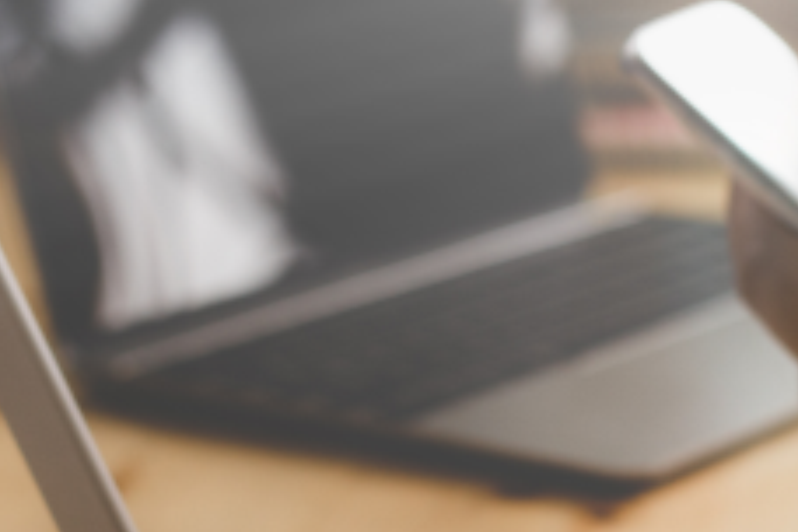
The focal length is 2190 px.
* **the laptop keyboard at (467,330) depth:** 76 cm
